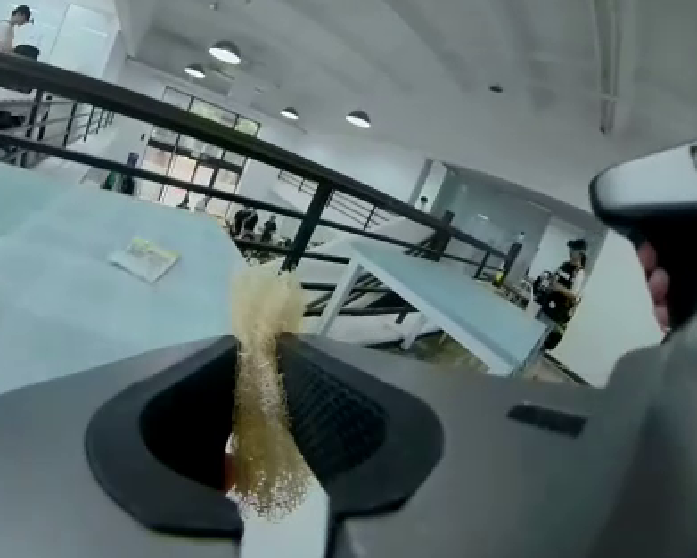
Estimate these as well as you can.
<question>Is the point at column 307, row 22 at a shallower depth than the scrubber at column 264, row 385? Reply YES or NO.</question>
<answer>NO</answer>
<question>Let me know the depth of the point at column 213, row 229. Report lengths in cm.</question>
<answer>57.5 cm</answer>
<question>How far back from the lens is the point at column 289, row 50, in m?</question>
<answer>4.049 m</answer>
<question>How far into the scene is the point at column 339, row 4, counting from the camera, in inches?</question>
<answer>102.4 in</answer>
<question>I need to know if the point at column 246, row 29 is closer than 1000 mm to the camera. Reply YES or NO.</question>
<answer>NO</answer>
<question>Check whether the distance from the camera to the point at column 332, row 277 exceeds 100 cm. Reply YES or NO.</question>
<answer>YES</answer>
